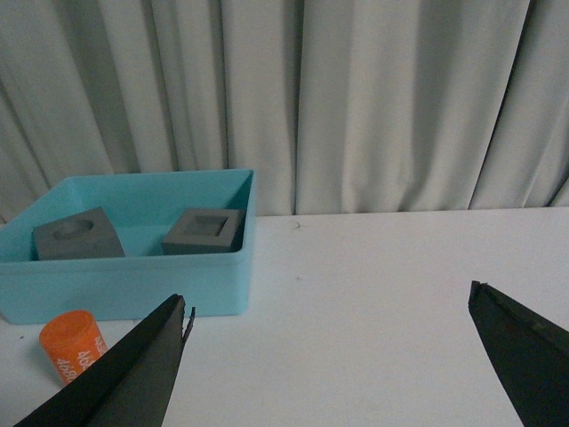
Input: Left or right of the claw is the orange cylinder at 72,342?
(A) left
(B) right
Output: A
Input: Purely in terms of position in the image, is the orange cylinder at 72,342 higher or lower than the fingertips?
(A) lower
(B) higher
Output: A
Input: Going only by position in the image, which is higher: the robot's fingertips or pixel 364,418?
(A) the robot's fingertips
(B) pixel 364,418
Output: A
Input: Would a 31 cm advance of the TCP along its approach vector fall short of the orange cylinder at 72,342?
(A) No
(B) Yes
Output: A
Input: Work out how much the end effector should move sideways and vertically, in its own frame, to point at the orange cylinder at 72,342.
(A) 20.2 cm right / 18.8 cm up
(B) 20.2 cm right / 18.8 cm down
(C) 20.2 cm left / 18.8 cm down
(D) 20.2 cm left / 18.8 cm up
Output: C
